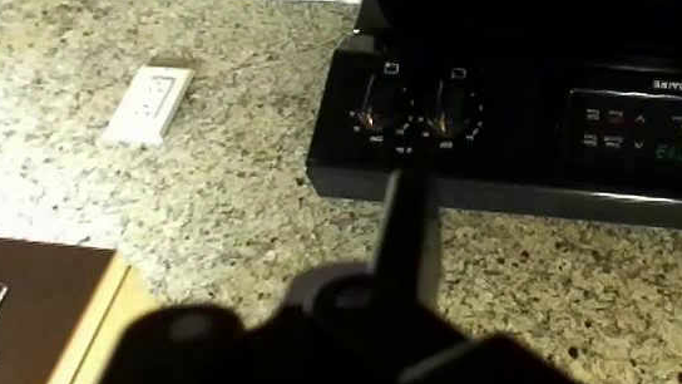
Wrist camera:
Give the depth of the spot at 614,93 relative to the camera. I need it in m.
Depth: 0.909 m.
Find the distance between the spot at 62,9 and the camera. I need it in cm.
Roughly 131.7 cm.
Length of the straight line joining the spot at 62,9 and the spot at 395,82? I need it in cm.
56.4 cm
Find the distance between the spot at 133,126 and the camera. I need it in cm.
114.7 cm or so.
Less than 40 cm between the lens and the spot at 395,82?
No
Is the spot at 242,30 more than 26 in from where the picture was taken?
Yes
